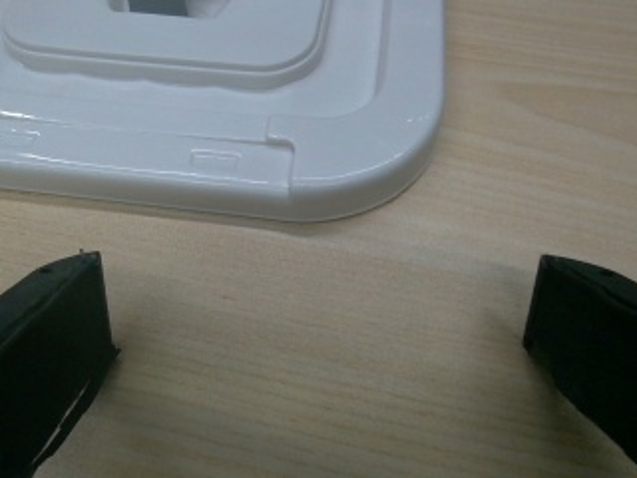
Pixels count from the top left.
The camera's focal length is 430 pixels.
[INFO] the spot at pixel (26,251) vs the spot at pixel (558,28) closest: The spot at pixel (26,251)
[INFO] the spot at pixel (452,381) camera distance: 10 centimeters
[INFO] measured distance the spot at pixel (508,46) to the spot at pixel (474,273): 9 centimeters
